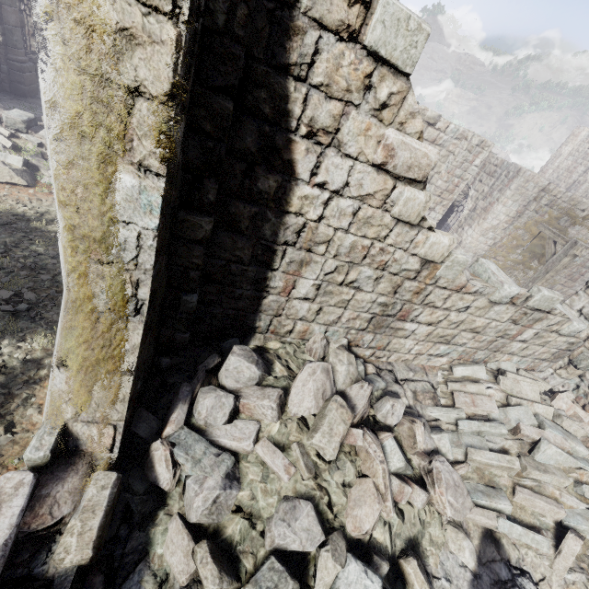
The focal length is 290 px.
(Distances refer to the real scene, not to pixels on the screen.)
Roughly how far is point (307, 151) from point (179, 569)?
13.2ft

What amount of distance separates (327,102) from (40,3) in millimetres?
2133

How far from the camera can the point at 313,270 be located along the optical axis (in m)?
4.13

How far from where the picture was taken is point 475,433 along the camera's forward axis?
498 cm

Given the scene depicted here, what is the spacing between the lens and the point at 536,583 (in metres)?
3.74

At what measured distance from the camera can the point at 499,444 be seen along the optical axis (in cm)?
485

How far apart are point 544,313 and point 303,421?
204 inches

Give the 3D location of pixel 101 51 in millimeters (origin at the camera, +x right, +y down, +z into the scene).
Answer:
(-1063, -1342, 1624)

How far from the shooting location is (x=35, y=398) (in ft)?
15.5

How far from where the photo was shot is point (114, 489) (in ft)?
8.07

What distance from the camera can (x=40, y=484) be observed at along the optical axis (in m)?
2.29

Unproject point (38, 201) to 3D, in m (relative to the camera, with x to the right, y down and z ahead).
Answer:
(-7.59, -2.77, 8.73)

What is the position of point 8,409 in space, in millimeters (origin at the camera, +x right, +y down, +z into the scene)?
(-4363, 1763, 4496)

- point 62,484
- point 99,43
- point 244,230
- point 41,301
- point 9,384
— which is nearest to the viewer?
point 99,43

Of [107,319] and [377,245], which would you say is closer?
[107,319]

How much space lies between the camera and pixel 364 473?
3.43m

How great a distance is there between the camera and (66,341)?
7.61 feet

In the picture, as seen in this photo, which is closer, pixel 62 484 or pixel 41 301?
pixel 62 484

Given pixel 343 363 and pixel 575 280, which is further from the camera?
pixel 575 280

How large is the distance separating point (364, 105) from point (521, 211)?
15.8 metres

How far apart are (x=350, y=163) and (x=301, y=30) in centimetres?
123

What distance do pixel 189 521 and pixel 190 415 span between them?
1031 millimetres

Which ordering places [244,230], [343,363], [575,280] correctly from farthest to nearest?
1. [575,280]
2. [343,363]
3. [244,230]
